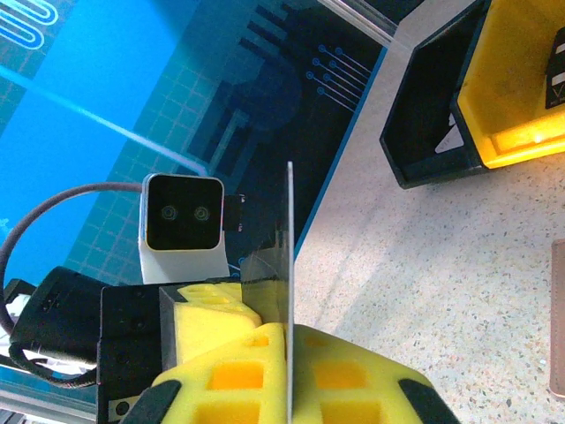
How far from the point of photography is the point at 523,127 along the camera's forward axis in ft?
0.868

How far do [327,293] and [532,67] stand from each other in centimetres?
37.0

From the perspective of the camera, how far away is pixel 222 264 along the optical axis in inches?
8.07

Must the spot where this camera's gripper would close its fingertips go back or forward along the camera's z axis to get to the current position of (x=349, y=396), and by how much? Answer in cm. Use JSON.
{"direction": "back", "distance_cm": 3.4}

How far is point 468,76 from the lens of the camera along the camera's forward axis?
30.3cm

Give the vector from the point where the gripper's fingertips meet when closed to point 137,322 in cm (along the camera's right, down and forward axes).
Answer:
(-7.2, 1.7, 7.3)

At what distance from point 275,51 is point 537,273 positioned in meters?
0.696

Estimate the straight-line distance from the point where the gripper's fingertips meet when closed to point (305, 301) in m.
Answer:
0.508

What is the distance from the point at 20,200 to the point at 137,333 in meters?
0.615

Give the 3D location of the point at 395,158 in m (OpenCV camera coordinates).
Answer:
(0.132, -0.068, 0.409)

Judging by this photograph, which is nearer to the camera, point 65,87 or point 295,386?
point 295,386

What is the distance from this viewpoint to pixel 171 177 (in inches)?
7.43

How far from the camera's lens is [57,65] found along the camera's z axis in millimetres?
641

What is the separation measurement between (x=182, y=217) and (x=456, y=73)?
40.7cm

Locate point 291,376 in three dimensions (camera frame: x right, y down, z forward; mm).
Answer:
(1, 29, 61)

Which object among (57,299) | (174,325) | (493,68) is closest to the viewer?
(174,325)

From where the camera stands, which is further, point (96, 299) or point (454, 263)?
point (454, 263)

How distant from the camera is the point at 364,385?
0.215 ft

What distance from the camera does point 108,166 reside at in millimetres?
672

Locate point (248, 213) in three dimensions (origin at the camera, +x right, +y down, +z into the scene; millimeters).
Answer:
(-78, -5, 763)

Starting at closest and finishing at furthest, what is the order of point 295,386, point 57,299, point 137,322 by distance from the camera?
1. point 295,386
2. point 137,322
3. point 57,299

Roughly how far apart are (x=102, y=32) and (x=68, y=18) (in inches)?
2.38

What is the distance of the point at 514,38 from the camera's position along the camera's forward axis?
317 mm

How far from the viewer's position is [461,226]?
0.343m

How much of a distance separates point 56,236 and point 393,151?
0.609 m

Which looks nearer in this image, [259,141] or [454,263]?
[454,263]

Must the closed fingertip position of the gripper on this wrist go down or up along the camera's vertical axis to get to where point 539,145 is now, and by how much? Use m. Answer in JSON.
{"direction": "up", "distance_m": 0.088}
